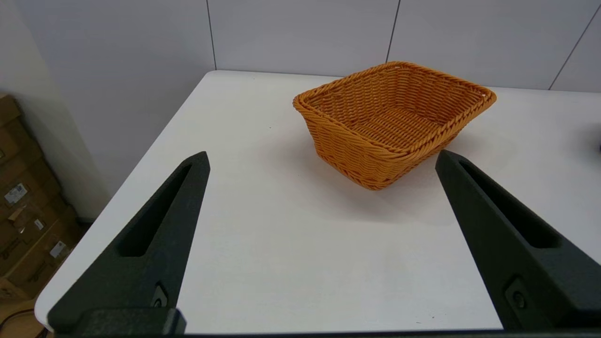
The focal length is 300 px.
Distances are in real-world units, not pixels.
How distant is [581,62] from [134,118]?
1064 mm

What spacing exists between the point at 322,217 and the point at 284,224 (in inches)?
1.86

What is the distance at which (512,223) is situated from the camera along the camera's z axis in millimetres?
85

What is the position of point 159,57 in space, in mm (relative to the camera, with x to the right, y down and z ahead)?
(-320, -255, 661)

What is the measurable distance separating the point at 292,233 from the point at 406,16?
51.5 cm

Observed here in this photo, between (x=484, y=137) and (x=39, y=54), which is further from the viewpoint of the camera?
(x=39, y=54)

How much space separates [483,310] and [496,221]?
0.884 ft

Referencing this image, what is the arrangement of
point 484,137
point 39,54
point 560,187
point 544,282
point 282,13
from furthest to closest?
point 39,54, point 282,13, point 484,137, point 560,187, point 544,282

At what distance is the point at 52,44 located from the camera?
0.647 meters

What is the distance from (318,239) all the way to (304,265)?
3.7 centimetres

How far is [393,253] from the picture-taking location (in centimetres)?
33.6

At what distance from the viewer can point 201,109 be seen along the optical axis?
1.758 feet

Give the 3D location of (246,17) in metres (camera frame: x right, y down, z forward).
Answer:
(-0.118, -0.314, 0.607)

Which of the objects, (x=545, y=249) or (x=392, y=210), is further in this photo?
(x=392, y=210)

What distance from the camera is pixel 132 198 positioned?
365 millimetres

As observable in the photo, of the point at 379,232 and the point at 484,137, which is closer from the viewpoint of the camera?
the point at 379,232

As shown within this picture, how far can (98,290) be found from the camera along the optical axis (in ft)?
0.209

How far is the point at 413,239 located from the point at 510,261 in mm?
290

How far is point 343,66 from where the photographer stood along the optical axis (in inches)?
26.64

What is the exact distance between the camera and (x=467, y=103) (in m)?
0.489

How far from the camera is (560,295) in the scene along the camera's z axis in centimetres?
6.3

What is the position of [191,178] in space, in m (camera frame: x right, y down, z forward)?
(-0.038, 0.002, 0.101)

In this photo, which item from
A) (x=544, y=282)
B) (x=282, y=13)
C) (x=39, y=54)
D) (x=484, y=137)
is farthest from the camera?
(x=39, y=54)
